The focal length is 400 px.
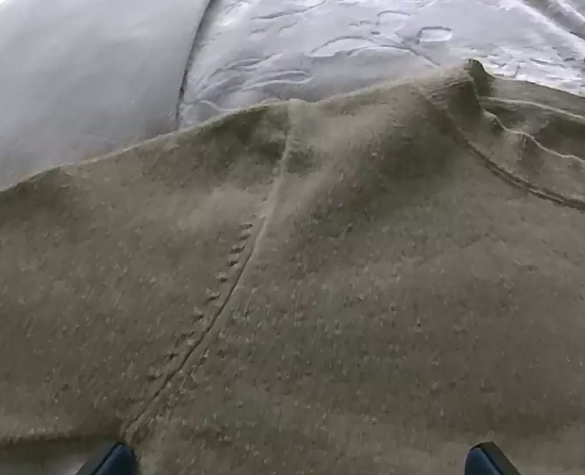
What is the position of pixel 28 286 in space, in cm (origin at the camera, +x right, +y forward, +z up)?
(-12.4, 15.8, -1.6)

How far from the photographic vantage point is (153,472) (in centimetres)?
12.2

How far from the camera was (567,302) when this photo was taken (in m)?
0.14

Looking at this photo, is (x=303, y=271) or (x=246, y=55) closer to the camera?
(x=303, y=271)

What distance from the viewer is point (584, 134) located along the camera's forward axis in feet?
0.59

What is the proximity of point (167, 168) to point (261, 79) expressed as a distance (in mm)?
83

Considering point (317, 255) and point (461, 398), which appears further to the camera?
point (317, 255)

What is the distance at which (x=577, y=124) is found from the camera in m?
0.18

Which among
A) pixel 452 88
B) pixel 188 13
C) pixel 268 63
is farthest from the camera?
pixel 188 13

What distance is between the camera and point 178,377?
0.14m

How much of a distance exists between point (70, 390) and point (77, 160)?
139 mm

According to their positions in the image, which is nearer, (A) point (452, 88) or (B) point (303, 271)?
(B) point (303, 271)

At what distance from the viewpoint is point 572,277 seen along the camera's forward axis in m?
0.15

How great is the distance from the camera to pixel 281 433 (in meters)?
0.13

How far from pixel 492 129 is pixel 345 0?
0.532 feet

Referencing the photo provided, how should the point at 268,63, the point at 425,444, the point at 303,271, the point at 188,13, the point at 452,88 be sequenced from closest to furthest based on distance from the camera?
the point at 425,444 → the point at 303,271 → the point at 452,88 → the point at 268,63 → the point at 188,13

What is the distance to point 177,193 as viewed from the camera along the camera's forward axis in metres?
0.19

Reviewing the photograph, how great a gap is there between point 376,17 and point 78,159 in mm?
216

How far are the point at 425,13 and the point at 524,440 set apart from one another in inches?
10.70

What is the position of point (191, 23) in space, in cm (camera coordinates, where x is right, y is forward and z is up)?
(-7.9, 28.4, 17.7)

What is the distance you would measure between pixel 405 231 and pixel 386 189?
0.072 feet

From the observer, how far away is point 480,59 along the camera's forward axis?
0.22 metres

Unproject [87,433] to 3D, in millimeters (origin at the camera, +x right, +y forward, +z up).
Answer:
(-83, 130, -74)
